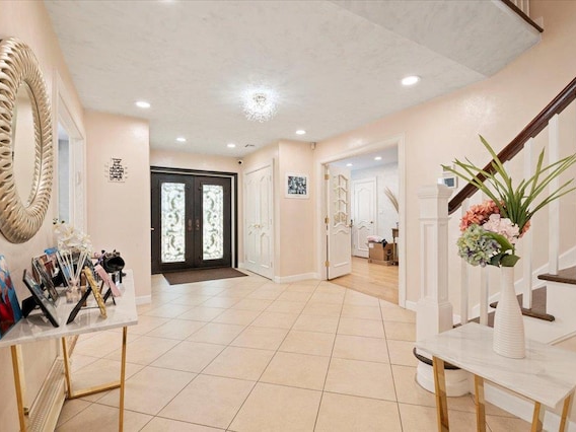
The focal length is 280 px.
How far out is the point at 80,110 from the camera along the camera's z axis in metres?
3.05

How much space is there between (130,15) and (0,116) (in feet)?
4.02

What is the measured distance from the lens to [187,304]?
3.62 m

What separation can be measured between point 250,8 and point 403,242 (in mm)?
2899

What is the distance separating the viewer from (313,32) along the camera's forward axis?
6.38 ft

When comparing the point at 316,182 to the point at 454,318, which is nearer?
the point at 454,318

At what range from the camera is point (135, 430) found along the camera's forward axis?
4.92ft

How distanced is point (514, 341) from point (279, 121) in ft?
11.1

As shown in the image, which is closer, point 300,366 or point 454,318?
point 300,366

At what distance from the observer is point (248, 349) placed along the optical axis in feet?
7.88

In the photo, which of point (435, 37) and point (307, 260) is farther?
point (307, 260)

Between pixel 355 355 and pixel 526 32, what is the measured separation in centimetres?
283

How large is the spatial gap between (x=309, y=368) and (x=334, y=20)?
2.47 meters

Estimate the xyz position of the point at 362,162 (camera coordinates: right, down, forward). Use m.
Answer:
(1.82, -1.29, 6.72)

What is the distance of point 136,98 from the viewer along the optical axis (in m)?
3.01

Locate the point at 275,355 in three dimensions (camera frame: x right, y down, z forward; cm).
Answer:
(-10, 116, 230)

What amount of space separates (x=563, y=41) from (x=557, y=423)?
2594 millimetres

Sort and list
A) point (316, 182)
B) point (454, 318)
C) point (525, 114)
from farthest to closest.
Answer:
point (316, 182) > point (454, 318) > point (525, 114)

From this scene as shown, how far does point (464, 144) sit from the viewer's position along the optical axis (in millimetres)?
2814

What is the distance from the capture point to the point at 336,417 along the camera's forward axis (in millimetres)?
1589

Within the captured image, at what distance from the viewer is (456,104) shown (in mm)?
2882

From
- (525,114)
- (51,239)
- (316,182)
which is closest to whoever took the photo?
(51,239)

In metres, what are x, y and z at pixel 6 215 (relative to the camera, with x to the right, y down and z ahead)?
(-1.07, 0.00, 1.05)
